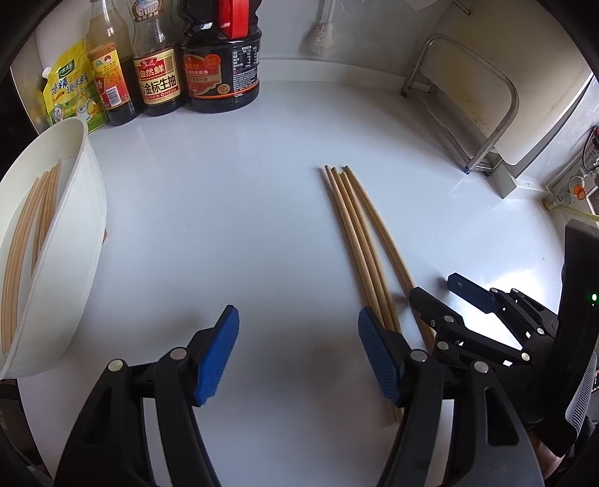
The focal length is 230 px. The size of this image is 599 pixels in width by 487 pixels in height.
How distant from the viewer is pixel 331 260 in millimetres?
180

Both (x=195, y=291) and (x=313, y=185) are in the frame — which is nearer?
(x=195, y=291)

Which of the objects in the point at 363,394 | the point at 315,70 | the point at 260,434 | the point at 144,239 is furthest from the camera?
the point at 315,70

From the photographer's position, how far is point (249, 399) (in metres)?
0.129

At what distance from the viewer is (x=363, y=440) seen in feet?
0.400

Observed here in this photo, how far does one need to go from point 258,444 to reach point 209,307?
0.348ft

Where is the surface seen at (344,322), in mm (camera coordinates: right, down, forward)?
(33, 52, 160)

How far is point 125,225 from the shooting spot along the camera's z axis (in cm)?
16.7

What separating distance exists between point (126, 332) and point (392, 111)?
0.443 meters

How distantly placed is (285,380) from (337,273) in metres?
0.089

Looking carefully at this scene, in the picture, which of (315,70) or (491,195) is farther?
(315,70)

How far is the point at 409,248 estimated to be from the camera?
0.638 feet

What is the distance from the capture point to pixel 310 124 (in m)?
0.251

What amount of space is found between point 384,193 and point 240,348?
0.194 metres

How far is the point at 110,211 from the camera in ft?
0.559

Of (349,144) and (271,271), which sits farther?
(349,144)

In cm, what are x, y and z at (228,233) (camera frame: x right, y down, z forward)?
(-5.6, -1.4, 17.8)

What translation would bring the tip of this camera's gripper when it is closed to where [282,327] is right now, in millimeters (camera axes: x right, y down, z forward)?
(-12, 19, 23)

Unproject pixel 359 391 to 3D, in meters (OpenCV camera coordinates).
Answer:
(0.044, 0.101, 0.140)

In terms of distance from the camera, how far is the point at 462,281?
16.5cm

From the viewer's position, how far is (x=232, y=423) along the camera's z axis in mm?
119

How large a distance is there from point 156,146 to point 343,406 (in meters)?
0.316

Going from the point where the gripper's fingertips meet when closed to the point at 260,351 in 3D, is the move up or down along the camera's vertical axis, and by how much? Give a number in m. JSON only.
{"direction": "down", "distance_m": 0.034}

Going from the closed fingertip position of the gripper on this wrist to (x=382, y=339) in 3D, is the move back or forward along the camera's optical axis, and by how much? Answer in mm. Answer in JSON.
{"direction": "back", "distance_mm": 43}

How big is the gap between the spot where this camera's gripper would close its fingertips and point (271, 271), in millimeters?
48

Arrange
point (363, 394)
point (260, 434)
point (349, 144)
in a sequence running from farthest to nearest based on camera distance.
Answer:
point (349, 144), point (363, 394), point (260, 434)
